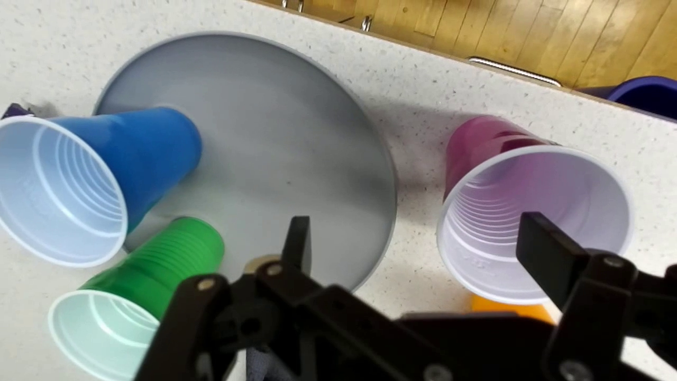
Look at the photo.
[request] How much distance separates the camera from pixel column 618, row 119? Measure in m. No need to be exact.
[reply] The depth is 0.28 meters.
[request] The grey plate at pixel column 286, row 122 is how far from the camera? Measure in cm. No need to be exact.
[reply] About 30 centimeters.
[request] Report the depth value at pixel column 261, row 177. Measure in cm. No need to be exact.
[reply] Roughly 33 centimeters from the viewpoint.
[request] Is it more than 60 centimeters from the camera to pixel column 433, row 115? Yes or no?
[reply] no
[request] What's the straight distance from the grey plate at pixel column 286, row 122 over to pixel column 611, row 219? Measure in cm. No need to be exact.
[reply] roughly 22 centimeters
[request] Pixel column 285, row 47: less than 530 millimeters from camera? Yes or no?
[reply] yes
